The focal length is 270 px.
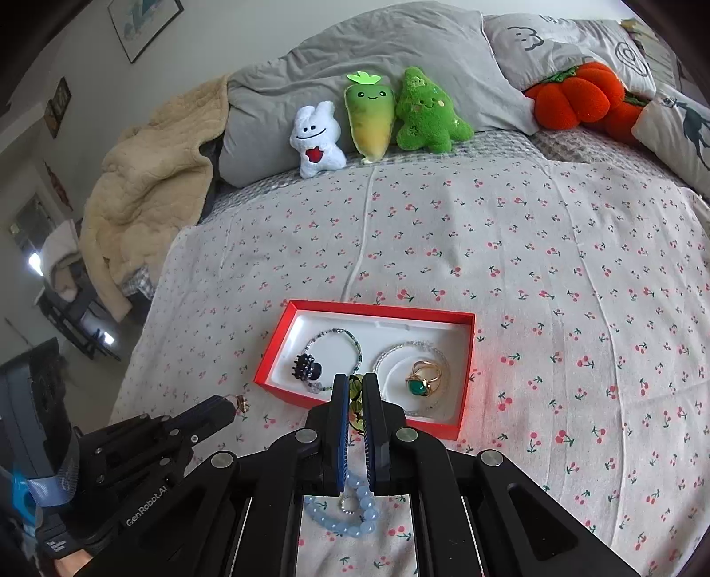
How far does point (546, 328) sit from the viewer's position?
215mm

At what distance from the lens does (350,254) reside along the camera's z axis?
0.37m

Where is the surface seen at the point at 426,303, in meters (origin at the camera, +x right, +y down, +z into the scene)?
(0.071, -0.009, 0.271)

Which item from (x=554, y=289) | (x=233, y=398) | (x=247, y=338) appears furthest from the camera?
(x=247, y=338)

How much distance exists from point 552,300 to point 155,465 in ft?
1.14

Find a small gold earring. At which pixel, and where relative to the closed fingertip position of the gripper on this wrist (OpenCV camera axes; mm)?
(242,403), offset (-85, 31, 53)

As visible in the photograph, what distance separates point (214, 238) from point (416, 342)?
19.28 inches

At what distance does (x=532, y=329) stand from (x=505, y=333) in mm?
29

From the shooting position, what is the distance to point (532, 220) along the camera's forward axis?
288 millimetres

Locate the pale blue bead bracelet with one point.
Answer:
[351, 517]

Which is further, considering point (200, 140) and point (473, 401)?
point (200, 140)

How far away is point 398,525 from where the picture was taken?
0.17 m

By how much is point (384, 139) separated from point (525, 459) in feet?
1.94

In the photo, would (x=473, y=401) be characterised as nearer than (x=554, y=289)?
Yes

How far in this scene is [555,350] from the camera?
0.666ft

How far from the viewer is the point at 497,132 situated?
497 millimetres

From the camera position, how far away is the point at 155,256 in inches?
26.64

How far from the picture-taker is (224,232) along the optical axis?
1.641 feet

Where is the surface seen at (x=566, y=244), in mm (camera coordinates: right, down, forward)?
(264, -85, 262)
